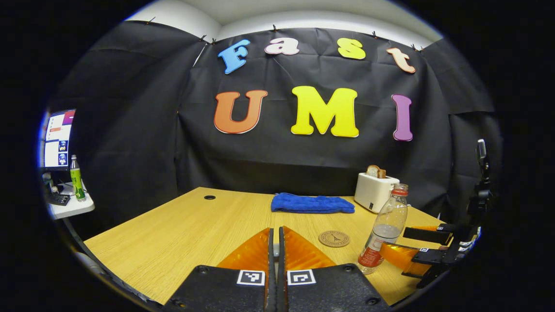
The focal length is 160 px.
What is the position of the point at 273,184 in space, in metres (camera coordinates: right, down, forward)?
(-0.019, 0.160, 0.750)

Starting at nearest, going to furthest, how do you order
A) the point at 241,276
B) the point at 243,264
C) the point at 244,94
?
the point at 241,276 → the point at 243,264 → the point at 244,94

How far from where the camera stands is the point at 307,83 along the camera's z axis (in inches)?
29.56

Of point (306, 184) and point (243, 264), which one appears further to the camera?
point (306, 184)

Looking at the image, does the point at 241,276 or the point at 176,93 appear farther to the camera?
the point at 176,93

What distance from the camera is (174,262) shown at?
0.187 meters

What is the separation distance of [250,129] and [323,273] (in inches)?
30.72

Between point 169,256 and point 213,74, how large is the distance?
110.3 cm

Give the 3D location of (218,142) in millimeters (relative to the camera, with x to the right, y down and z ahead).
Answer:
(-322, -87, 800)

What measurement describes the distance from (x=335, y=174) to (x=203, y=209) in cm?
60.4

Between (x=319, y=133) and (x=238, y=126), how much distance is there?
42.4cm

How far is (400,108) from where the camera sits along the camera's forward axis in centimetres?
61.4

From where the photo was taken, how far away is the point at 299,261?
83 millimetres

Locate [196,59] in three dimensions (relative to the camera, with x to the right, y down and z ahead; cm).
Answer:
(-64.0, -88.9, 87.7)

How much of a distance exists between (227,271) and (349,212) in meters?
0.568

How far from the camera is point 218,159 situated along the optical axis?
0.798m

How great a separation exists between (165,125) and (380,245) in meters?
1.100

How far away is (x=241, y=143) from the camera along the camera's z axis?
30.81 inches

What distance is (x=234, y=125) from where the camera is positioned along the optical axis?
31.55 inches

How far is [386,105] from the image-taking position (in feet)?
2.154

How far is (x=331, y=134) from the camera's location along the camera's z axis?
0.713m

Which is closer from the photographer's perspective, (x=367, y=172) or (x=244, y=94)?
(x=367, y=172)

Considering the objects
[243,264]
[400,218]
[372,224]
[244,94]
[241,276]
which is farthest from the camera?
[244,94]
